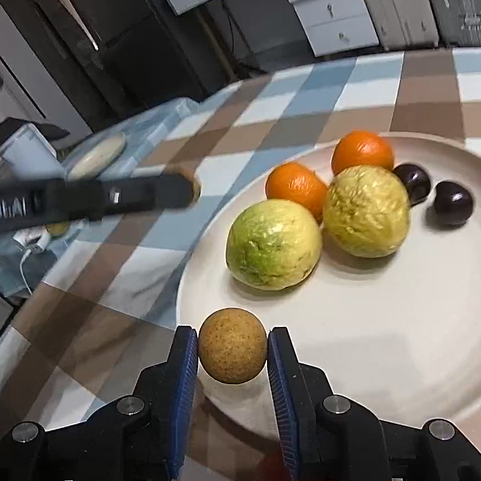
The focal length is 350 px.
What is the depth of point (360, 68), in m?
0.368
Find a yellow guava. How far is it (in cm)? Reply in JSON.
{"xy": [366, 210], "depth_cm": 15.2}
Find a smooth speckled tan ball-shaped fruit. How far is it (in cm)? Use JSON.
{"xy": [233, 352], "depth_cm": 11.5}
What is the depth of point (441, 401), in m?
0.108
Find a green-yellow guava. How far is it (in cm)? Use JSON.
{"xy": [273, 250], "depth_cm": 16.7}
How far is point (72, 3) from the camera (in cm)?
169.4
